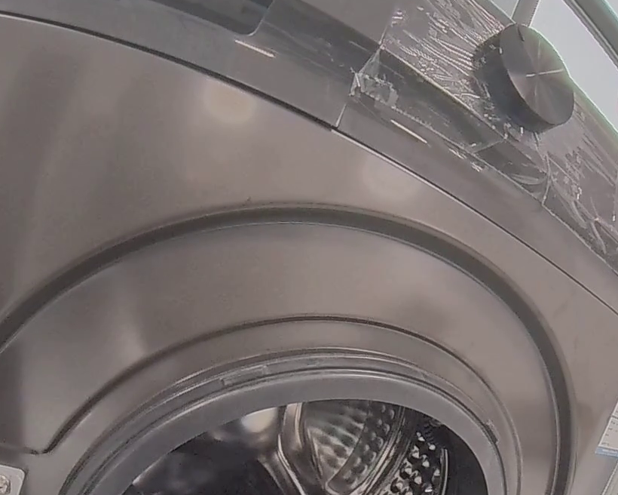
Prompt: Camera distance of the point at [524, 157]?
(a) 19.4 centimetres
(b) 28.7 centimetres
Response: a

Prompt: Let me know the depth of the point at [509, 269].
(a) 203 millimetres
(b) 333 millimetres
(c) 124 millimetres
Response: a

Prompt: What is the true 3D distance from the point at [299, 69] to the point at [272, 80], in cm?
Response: 1.2 centimetres

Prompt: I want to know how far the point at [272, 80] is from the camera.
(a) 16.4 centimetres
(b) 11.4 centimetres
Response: a

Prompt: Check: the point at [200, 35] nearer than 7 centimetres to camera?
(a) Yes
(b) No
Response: b

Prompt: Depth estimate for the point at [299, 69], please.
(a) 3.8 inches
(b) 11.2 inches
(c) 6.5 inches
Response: c

